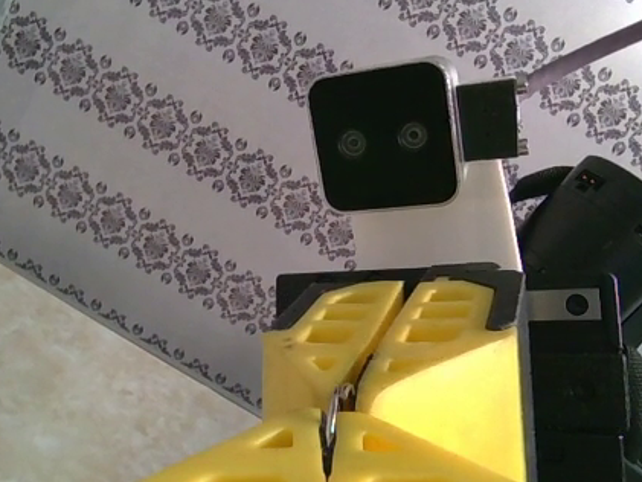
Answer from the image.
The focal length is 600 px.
Which object has the greater depth, the spot at pixel (497,64) or the spot at pixel (348,200)?
the spot at pixel (497,64)
Which object has the greater depth, the spot at pixel (78,214) or the spot at pixel (574,336)?
the spot at pixel (78,214)
Which object has the greater depth, the spot at pixel (604,133) or the spot at pixel (142,313)?
the spot at pixel (142,313)
Looking at this photo, what's the depth of the spot at pixel (125,429)? Use inches. Spell it out.
twenty-one inches
